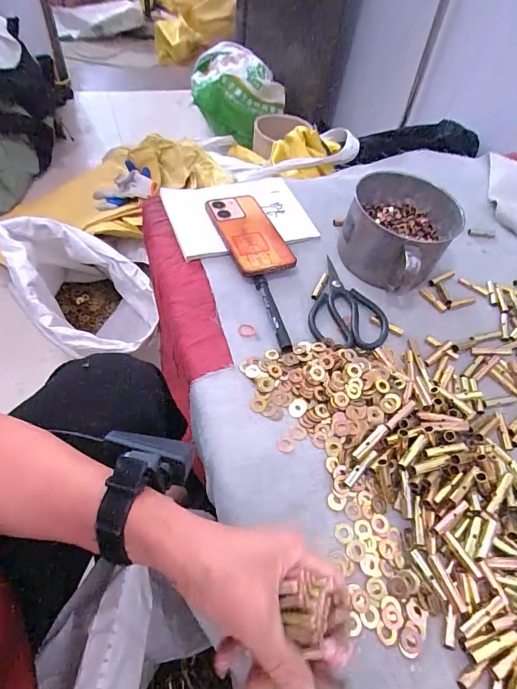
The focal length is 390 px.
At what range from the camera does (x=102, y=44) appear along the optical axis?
126.7 cm

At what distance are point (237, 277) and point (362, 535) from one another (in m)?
0.320

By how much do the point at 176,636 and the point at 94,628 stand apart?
149 millimetres

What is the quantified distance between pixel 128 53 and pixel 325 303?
4.547ft

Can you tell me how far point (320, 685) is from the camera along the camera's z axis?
9.59 inches

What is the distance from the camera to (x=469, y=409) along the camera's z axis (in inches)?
16.77

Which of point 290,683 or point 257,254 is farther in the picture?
point 257,254

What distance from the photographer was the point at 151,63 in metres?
1.419

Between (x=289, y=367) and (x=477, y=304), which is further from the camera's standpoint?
(x=477, y=304)

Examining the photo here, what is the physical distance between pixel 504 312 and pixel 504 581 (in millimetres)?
327

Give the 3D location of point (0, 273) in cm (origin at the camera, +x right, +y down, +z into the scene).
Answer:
(-61.7, -16.9, 93.7)

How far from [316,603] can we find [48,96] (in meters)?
1.291

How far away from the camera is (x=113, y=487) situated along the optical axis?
27.1 cm

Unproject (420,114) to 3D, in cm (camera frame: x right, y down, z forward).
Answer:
(42.4, -60.2, 102.4)

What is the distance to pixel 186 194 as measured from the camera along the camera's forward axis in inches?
22.53

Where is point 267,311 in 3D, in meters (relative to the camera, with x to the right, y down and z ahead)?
(0.010, -0.040, 0.474)

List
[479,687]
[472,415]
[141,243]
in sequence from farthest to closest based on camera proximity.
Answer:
1. [141,243]
2. [472,415]
3. [479,687]

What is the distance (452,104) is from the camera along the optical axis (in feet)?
3.174

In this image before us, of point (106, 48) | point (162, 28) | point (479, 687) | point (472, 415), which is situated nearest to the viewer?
point (479, 687)

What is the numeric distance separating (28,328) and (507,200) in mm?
1013

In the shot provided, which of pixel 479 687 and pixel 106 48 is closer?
pixel 479 687

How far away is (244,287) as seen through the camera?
1.624ft

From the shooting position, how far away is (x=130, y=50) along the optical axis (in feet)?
4.472
